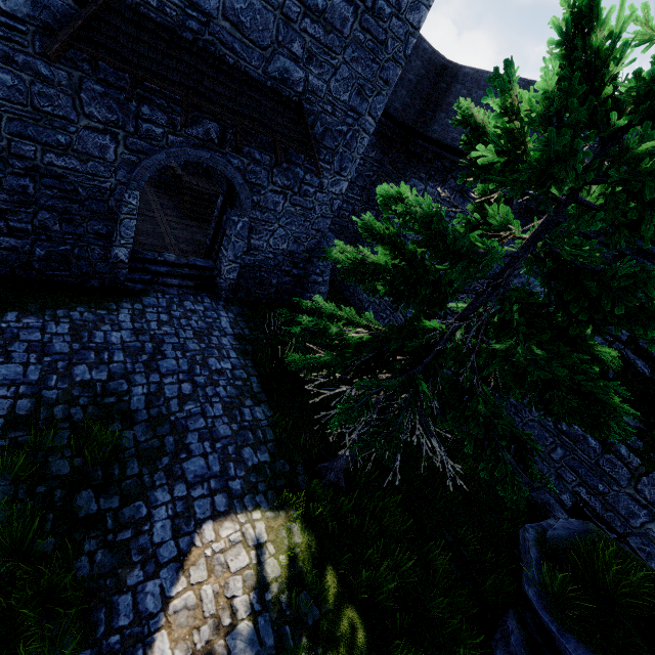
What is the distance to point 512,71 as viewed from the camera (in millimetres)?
3018

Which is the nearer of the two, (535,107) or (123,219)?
(535,107)

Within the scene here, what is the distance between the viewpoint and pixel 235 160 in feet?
30.6

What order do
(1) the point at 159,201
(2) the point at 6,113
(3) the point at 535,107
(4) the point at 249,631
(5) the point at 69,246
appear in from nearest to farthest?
(3) the point at 535,107 → (4) the point at 249,631 → (2) the point at 6,113 → (5) the point at 69,246 → (1) the point at 159,201

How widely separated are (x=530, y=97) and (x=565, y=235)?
1.66 meters

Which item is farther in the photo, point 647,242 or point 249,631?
point 249,631

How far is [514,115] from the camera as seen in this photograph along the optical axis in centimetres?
330

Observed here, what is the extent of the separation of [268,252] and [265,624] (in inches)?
396

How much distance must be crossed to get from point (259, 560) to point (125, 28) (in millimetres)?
10292

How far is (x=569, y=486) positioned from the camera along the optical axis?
998 cm

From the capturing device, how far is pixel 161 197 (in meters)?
14.8

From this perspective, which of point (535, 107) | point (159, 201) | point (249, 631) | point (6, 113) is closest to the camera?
point (535, 107)

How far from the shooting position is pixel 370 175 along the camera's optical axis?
1537 cm

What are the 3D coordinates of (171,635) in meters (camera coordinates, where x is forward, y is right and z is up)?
(4.32, -2.06, -4.06)

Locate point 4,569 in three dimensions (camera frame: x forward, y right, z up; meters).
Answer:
(4.21, -4.15, -3.11)

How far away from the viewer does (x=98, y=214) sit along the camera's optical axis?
8453mm

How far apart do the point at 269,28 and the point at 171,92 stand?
2923 millimetres

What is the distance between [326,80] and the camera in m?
9.12

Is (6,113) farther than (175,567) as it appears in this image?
Yes

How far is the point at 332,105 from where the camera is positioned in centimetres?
963

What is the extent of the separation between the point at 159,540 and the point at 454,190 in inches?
561

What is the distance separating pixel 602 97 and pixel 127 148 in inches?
362

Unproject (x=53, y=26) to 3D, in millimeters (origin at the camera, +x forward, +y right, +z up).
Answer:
(6219, -5198, 5723)
